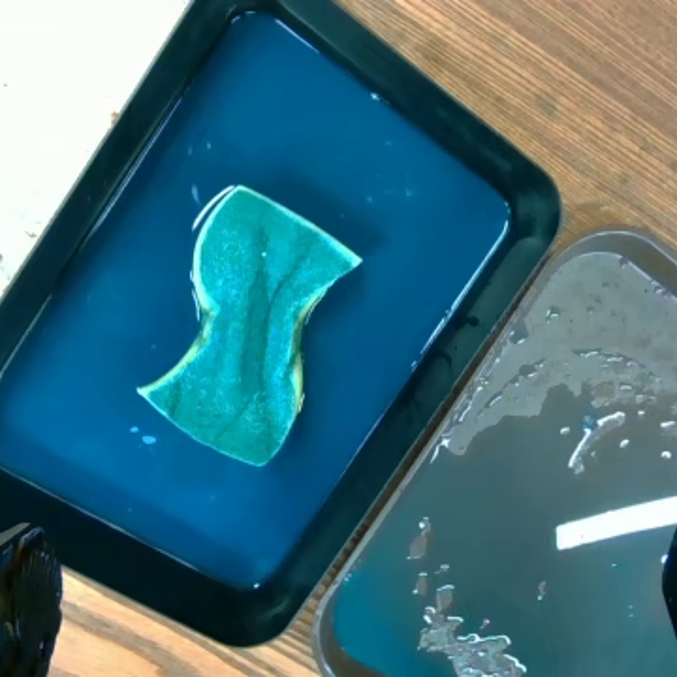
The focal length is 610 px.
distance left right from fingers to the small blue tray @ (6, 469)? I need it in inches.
Left: 6.7 inches.
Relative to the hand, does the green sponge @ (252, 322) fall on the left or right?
Left.
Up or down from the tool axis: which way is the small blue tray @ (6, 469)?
Down.
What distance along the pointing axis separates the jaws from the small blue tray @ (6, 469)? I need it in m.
0.164 meters.
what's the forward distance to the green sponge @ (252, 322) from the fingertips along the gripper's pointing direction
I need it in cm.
17.9 centimeters.
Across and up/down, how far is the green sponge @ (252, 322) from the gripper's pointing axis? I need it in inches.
Left: 1.9 inches, then down: 1.6 inches.
